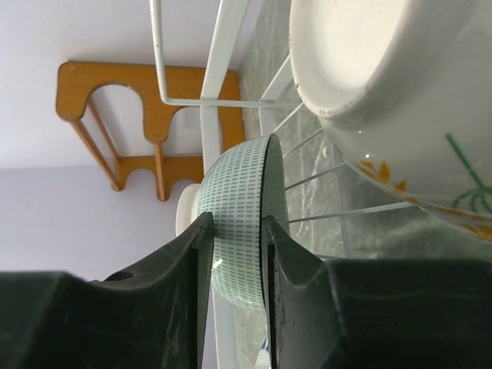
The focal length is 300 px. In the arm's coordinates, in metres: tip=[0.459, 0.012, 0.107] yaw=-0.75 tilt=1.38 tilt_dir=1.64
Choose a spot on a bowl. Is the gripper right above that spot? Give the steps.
Bowl: pixel (393, 74)
Where the gripper would land: (245, 216)
Offset right in the picture ≈ 0.090 m
Offset up in the picture ≈ 0.051 m
Picture right, in the arm's axes = (cos(yaw), sin(yaw)) = (cos(-0.75), sin(-0.75)) = (0.732, -0.682)
Picture up, in the arm's axes = (-sin(yaw), cos(yaw)) = (0.682, 0.732)
Move = offset right × picture right + offset up × picture up = 0.090 × (0.732, -0.682) + 0.051 × (0.682, 0.732) = (0.101, -0.024) m
Goal = tip + move = (0.459, 0.012) + (0.101, -0.024) = (0.560, -0.012) m
Distance to move = √(0.101² + (-0.024)²) = 0.104 m
Lined up (within 0.02 m)? 0.104 ≥ 0.02, so no
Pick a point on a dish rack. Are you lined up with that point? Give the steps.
Dish rack: pixel (227, 23)
Where the gripper would land: (245, 216)
Offset right in the picture ≈ -0.032 m
Offset up in the picture ≈ 0.100 m
Picture right, in the arm's axes = (cos(yaw), sin(yaw)) = (cos(-0.75), sin(-0.75)) = (0.732, -0.682)
Picture up, in the arm's axes = (-sin(yaw), cos(yaw)) = (0.682, 0.732)
Move = offset right × picture right + offset up × picture up = -0.032 × (0.732, -0.682) + 0.100 × (0.682, 0.732) = (0.045, 0.095) m
Goal = tip + move = (0.459, 0.012) + (0.045, 0.095) = (0.504, 0.107) m
Distance to move = √(0.045² + 0.095²) = 0.105 m
Lined up (within 0.02 m)? 0.105 ≥ 0.02, so no
